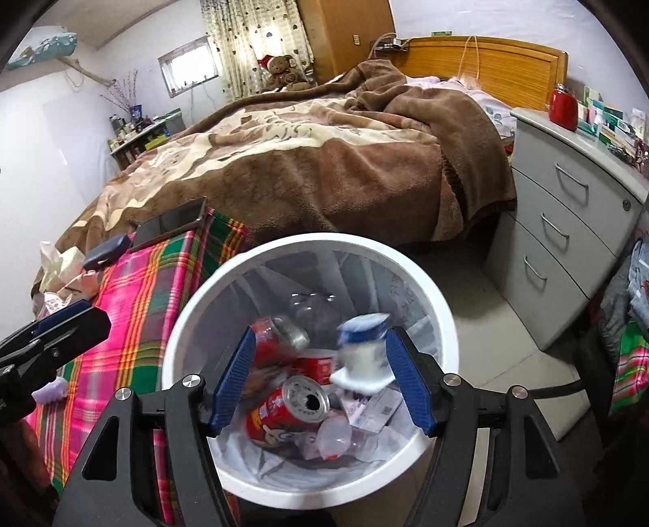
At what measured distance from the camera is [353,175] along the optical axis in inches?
20.60

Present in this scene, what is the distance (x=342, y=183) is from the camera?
52.4 centimetres

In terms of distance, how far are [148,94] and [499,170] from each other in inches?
117.62

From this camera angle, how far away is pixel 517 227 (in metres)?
0.525

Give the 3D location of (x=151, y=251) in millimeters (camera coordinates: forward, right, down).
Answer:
(324, -257, -27)

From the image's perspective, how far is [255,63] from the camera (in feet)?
5.761

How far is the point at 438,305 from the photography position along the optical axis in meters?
0.170

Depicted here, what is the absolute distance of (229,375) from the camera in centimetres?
8.0

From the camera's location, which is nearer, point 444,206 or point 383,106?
point 444,206

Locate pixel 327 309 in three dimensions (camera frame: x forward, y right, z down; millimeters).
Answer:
(267, 10, 43)

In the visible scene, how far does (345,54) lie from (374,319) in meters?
1.925

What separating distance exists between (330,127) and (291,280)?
484mm

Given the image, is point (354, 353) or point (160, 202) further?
point (160, 202)

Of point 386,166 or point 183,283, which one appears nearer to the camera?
point 183,283

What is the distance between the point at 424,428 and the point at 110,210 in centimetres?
104.9

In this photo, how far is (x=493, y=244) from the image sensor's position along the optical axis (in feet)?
2.139

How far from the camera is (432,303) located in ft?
0.566

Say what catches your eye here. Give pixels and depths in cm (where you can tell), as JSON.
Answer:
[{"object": "floor", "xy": [486, 323], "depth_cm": 63.3}, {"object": "bed", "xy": [324, 171], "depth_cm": 53.2}, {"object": "red jar", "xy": [563, 104]}, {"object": "grey three-drawer cabinet", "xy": [568, 227]}]
